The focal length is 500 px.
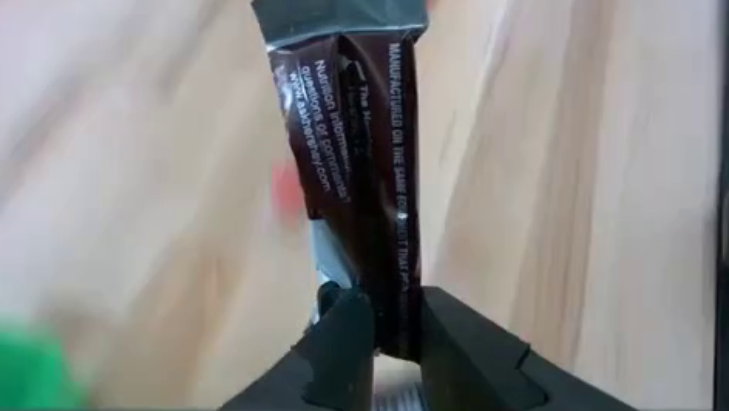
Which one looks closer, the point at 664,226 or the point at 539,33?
the point at 664,226

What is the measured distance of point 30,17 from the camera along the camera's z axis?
315mm

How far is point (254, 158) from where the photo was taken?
277 millimetres

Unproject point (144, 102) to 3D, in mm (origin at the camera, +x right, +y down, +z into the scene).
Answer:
(-129, -60, 291)

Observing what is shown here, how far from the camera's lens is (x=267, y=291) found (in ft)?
0.80

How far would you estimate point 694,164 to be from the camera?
0.29m

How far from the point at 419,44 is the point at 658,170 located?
15.9 cm

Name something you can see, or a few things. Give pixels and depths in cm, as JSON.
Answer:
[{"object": "dark mini bar", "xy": [352, 167], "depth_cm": 9.6}]

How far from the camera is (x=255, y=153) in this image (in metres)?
0.28

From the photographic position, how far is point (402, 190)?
9.7cm

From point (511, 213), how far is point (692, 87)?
0.504 ft

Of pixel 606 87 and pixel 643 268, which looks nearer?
pixel 643 268

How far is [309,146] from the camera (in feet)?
0.32

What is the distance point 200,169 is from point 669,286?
0.25 m

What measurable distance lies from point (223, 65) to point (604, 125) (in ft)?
0.76

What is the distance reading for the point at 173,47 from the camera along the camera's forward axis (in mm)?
310

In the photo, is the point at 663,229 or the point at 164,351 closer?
the point at 164,351

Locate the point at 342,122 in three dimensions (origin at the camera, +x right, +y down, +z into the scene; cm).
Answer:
(-0.4, -1.5, 9.4)
